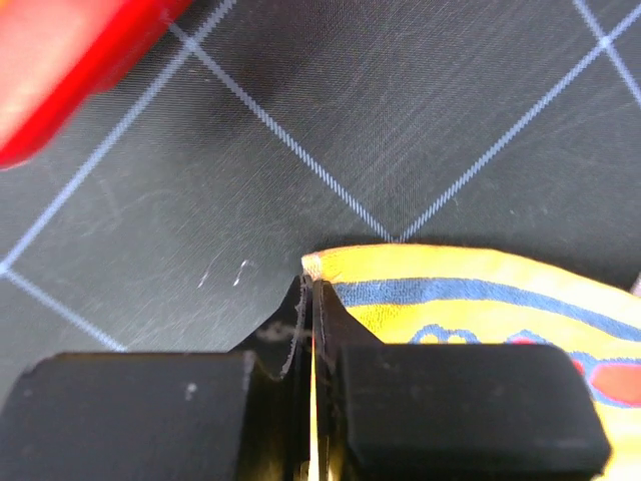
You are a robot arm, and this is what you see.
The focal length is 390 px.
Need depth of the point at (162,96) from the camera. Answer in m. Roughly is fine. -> About 0.13 m.
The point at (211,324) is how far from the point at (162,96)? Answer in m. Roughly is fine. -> About 0.09 m.
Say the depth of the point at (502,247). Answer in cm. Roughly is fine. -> About 16 cm.
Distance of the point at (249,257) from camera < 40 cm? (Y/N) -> Y.
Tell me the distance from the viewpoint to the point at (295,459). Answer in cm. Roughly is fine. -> About 7 cm.
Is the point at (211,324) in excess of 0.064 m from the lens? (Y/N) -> Y.
